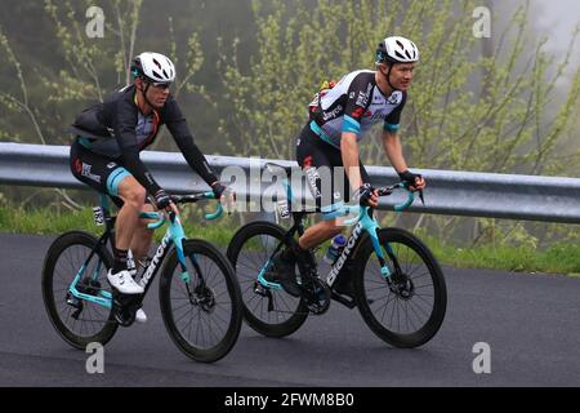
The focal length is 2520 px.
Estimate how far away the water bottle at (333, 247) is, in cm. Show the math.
Edge pixels: (342, 234), (327, 263)
True size: about 19.9 cm
Size in pixels = sqrt((342 - 327)^2 + (263 - 234)^2) = 33 px
Depth = focal length * true size / size in pixels = 2520 * 19.9 / 33 = 1519.6 cm
